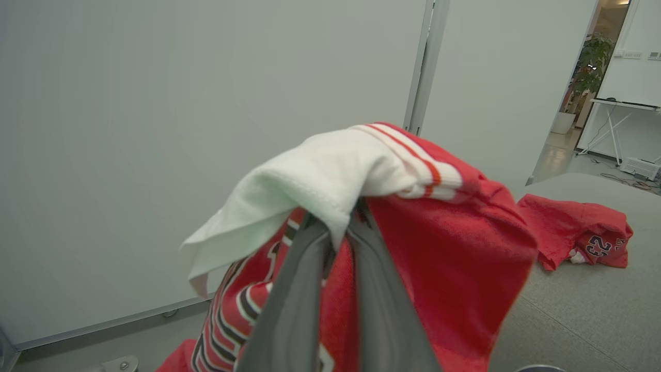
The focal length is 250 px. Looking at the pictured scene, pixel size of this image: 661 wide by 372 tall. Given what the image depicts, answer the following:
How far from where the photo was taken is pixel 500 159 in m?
1.09

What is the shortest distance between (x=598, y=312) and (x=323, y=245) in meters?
0.51

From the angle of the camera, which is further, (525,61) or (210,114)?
(525,61)

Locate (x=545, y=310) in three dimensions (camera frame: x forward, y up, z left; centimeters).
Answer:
(36.6, -20.1, -32.6)

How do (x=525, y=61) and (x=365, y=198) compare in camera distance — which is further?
(x=525, y=61)

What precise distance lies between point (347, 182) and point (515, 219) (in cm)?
6.4

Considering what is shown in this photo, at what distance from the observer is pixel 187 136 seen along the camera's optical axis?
471 millimetres

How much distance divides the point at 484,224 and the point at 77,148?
1.849ft

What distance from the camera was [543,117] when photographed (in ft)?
3.76

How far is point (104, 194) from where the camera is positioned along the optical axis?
1.436ft

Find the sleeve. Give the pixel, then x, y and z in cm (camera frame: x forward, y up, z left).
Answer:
[319, 181], at (7.9, -0.1, 0.3)

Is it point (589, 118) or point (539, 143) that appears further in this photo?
point (589, 118)

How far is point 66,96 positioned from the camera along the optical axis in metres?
0.36

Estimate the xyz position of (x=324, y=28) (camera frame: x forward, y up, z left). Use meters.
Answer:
(0.518, 0.312, 0.013)

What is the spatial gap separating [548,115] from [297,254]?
154.0 centimetres

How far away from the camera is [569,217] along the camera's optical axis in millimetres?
429

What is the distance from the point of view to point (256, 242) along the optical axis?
0.306 feet

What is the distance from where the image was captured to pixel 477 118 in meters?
0.90
